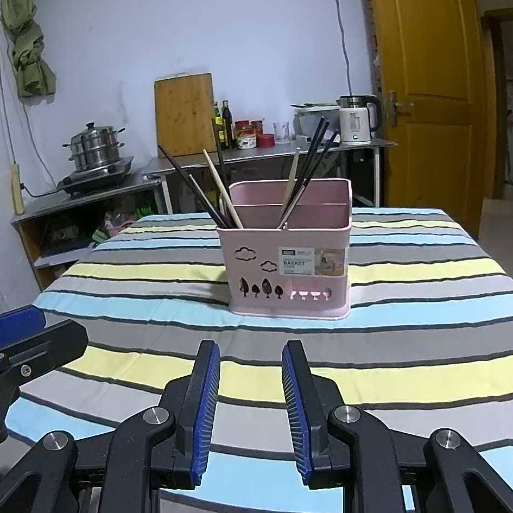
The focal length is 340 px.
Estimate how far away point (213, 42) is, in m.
1.495
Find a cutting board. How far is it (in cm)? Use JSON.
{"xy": [182, 100], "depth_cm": 157.0}
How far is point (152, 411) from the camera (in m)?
0.079
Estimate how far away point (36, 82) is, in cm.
129.8
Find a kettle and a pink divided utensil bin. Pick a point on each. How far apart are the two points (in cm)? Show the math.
Kettle: pixel (357, 130), depth ~ 138.4 cm
Pink divided utensil bin: pixel (291, 272), depth ~ 36.1 cm
Difference across the image ~ 78.1 cm
Depth difference = 138.4 - 36.1 = 102.3 cm
Straight-line distance = sqrt(difference across the image**2 + depth difference**2) = sqrt(78.1**2 + 102.3**2) = 128.7 cm
